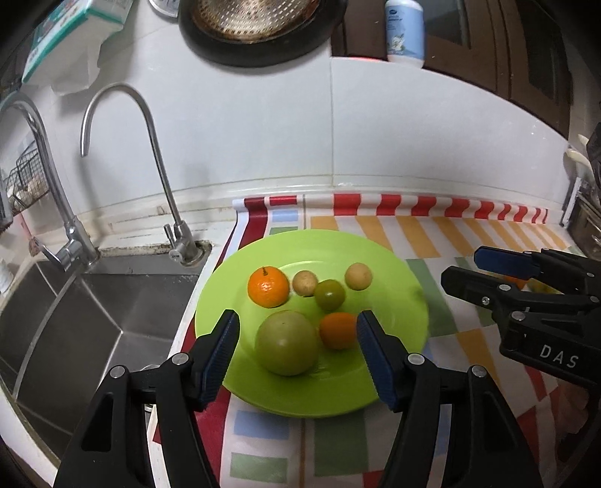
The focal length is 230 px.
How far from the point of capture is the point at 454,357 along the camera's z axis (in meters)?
0.161

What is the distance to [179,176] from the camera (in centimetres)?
34.1

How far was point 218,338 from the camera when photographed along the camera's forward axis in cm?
9.0

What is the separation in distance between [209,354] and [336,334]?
0.366ft

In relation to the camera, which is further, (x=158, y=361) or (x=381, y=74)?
(x=381, y=74)

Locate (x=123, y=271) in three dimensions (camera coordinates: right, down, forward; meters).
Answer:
(-0.300, 0.028, 0.315)

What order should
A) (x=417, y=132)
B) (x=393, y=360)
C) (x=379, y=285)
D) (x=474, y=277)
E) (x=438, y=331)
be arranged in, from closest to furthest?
1. (x=393, y=360)
2. (x=474, y=277)
3. (x=438, y=331)
4. (x=379, y=285)
5. (x=417, y=132)

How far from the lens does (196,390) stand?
6.3cm

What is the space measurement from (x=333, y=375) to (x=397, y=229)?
24.5 cm

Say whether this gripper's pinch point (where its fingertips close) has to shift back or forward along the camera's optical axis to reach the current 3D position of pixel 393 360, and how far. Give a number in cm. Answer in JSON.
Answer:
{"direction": "back", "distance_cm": 5.5}

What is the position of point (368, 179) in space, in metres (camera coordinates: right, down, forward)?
(0.113, -0.121, 0.343)

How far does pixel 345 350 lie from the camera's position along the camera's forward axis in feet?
0.586

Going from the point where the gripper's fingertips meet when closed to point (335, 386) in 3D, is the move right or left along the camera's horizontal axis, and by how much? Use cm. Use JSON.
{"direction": "right", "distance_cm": 2.8}

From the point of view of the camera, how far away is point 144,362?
191mm

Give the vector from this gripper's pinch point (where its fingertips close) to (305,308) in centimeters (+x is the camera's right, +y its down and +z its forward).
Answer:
(0.8, 1.7, 8.9)

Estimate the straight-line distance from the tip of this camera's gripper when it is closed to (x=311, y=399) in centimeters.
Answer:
6.9

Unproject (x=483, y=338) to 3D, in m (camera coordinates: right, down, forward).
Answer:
(0.190, 0.085, 0.168)

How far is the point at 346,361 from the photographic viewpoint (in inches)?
6.69

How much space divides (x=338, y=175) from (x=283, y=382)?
0.299 metres

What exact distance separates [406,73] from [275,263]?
1.085 ft

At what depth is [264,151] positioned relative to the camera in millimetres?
320

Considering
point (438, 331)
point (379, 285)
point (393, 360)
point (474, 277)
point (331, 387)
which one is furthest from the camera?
point (379, 285)

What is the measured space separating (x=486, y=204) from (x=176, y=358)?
49.6 cm

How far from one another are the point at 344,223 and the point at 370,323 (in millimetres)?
257

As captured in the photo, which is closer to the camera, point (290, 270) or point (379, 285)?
point (379, 285)

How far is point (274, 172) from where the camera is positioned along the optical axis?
34.1 centimetres

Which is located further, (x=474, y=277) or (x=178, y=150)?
(x=178, y=150)
